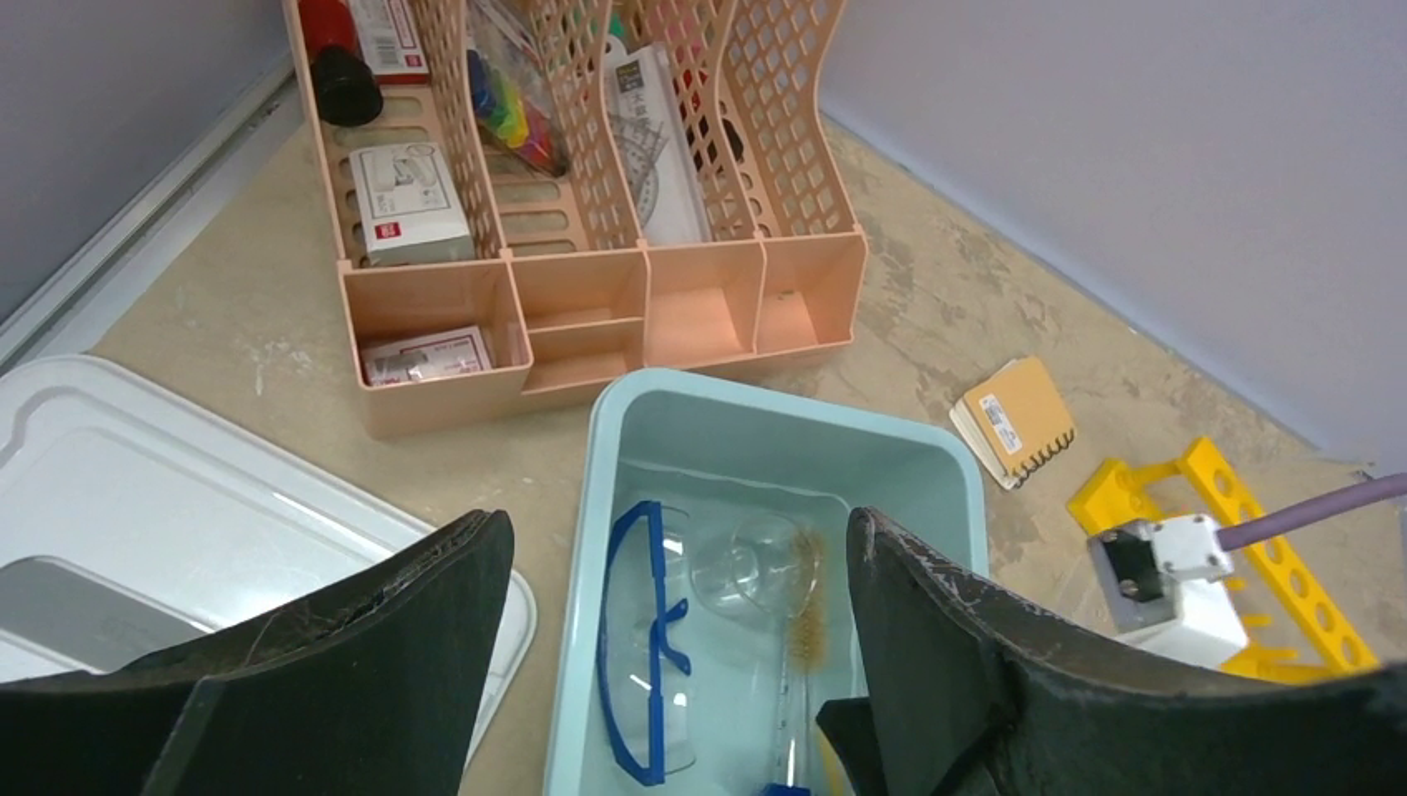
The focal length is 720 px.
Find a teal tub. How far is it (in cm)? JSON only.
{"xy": [710, 446], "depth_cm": 40.6}
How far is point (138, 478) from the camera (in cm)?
35.5
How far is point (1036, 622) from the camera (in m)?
0.09
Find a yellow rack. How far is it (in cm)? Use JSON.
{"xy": [1110, 501], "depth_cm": 60.5}
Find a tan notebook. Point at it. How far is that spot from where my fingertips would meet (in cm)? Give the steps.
Where the fingertips would meet: at (676, 525), depth ≈ 14.8 cm
Tan notebook: at (1012, 422), depth ≈ 59.2 cm
Forward = object depth - fingertip depth = 59.2 - 14.8 = 44.4 cm
Right of the fingertips ≈ 25.7 cm
Down from the fingertips ≈ -1.0 cm
Straight-line distance = sqrt(forward^2 + right^2 + down^2) = sqrt(44.4^2 + 25.7^2 + (-1.0)^2) = 51.3 cm
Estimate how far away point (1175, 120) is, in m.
0.56
